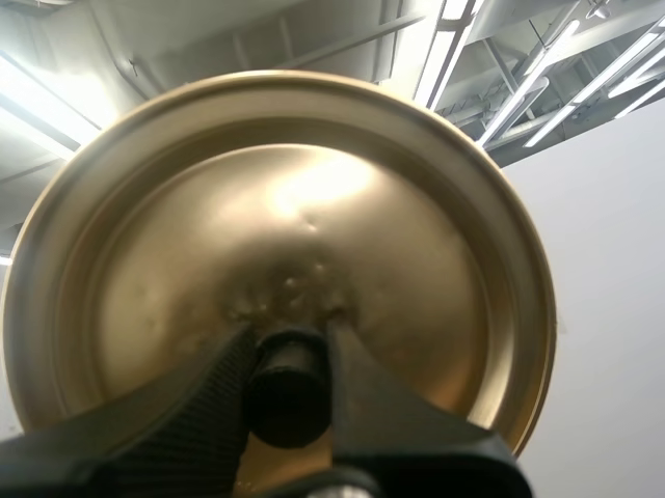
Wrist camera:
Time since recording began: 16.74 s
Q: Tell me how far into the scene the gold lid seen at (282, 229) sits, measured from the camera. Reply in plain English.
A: Maybe 136 mm.
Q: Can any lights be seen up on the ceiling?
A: Yes, there are long bright lights on the ceiling.
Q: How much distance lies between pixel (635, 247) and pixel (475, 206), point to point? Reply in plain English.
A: 424 mm or so.
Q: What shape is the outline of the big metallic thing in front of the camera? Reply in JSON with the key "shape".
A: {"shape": "round"}
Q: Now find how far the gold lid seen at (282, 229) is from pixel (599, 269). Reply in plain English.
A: Estimated: 437 mm.
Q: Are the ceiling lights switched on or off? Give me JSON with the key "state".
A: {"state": "on"}
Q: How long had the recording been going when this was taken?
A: 16.74 seconds
